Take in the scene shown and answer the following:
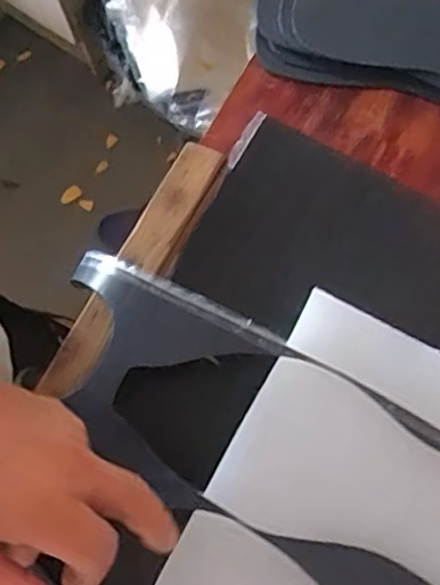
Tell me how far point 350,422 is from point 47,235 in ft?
3.776

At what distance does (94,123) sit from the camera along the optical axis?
1.509 metres

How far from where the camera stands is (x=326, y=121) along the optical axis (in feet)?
1.762

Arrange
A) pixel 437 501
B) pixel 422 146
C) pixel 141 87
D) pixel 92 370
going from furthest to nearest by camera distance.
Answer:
pixel 141 87 > pixel 422 146 > pixel 92 370 > pixel 437 501

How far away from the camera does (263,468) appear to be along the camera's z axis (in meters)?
0.445

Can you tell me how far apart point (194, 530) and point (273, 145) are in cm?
29.6

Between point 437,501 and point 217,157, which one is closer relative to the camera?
point 437,501

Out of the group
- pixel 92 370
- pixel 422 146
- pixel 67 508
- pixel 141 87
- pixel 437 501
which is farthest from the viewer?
pixel 141 87

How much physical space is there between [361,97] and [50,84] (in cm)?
113.5

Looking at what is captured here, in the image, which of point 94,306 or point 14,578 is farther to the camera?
point 94,306

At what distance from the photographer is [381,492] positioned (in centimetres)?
43.5

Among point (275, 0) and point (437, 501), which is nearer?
point (437, 501)

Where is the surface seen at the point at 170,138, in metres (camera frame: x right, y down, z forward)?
(-0.107, -0.344, 1.491)

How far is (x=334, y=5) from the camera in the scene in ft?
1.748

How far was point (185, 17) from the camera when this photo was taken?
3.665 feet

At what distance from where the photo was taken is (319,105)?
21.32 inches

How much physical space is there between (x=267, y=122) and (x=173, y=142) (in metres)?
0.971

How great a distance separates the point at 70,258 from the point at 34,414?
46.18 inches

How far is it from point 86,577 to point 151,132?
1257 mm

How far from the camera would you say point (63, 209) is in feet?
4.859

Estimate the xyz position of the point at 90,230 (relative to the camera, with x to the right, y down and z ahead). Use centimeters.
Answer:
(-27.8, -13.7, 148.3)

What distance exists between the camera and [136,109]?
149.7 centimetres

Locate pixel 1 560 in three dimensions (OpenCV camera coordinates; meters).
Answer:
(-0.102, 0.126, 0.332)
